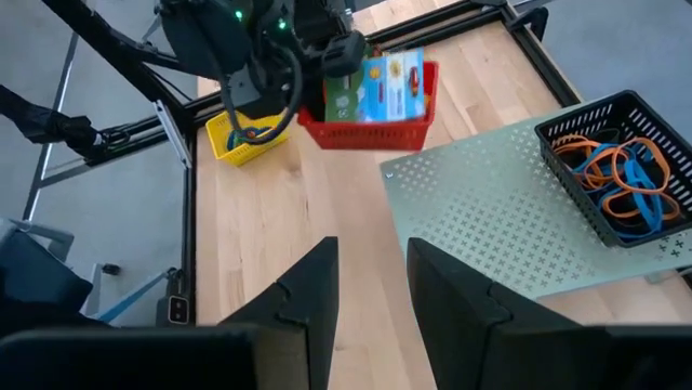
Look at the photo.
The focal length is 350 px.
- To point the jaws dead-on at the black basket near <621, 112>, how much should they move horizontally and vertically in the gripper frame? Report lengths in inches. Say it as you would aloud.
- right twelve inches, up zero inches
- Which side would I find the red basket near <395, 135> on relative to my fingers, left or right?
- right
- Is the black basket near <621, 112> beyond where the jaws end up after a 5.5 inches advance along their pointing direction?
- yes
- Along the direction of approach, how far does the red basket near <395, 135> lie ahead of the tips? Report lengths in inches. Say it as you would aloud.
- twelve inches
